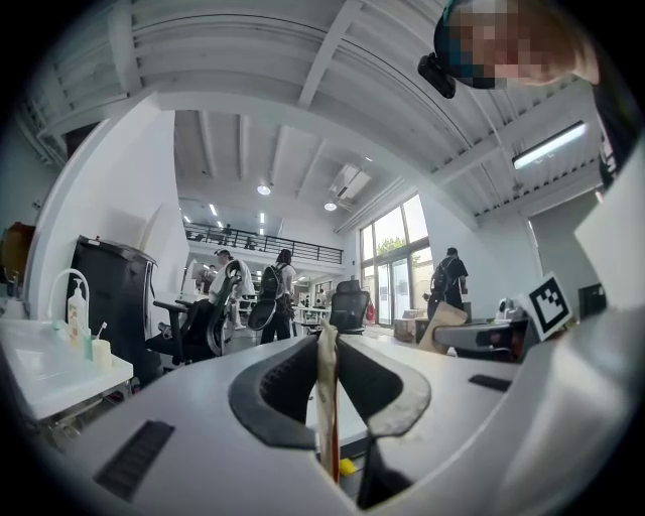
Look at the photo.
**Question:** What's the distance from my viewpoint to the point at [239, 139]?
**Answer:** The camera sees the point at [239, 139] at a depth of 13.5 ft.

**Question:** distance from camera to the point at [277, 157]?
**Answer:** The image puts the point at [277, 157] at a depth of 15.7 ft.

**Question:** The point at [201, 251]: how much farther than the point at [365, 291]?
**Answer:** The depth of the point at [201, 251] exceeds that of the point at [365, 291] by 10.8 ft.

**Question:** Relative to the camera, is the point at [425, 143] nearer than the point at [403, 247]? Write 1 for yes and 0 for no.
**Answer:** 1

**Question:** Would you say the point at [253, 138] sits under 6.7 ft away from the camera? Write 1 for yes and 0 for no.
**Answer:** 0

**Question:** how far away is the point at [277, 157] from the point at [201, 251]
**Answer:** A string stretched from the point at [201, 251] to the point at [277, 157] would measure 14.9 ft.

